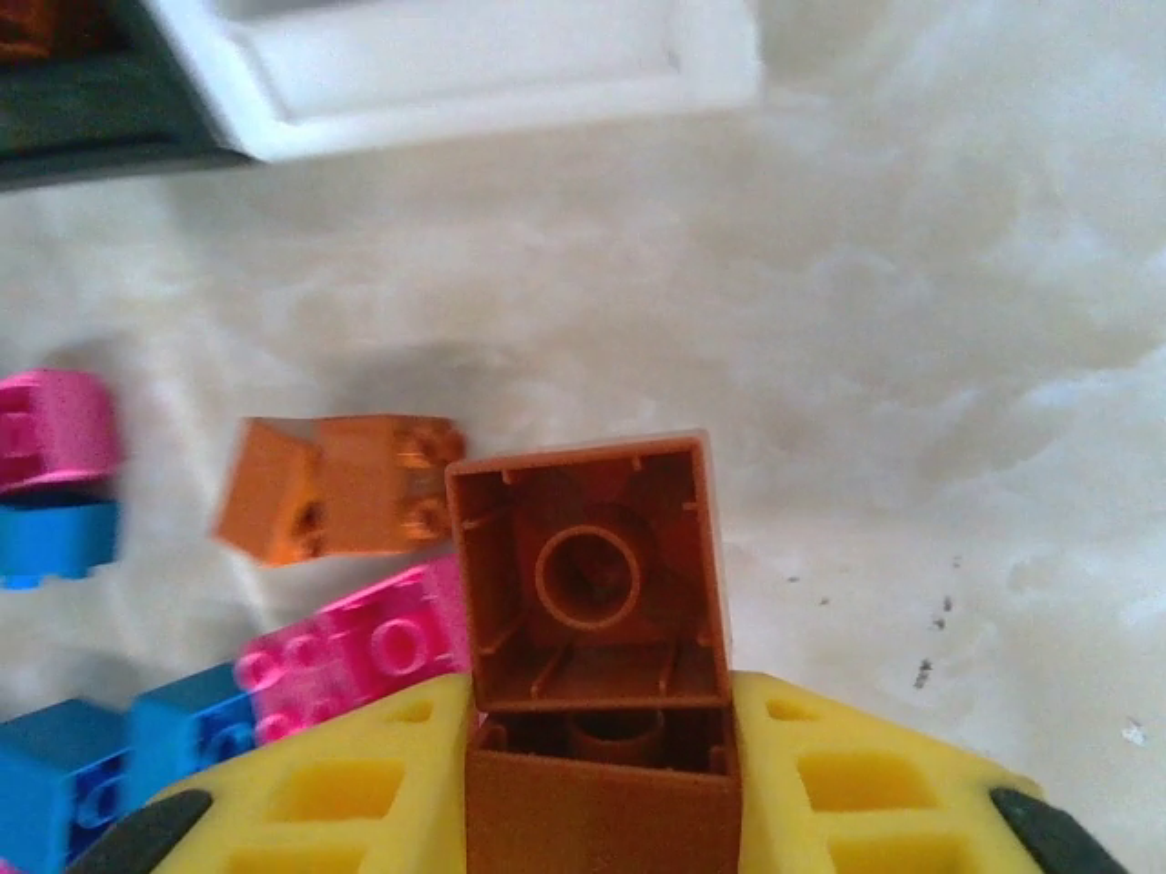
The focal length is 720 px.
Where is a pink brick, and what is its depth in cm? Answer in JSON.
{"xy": [59, 428], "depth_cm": 20.3}
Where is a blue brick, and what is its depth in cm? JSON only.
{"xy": [62, 754], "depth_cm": 19.5}
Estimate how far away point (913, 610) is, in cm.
15.6
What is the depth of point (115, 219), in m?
0.223
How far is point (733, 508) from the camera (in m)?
0.167
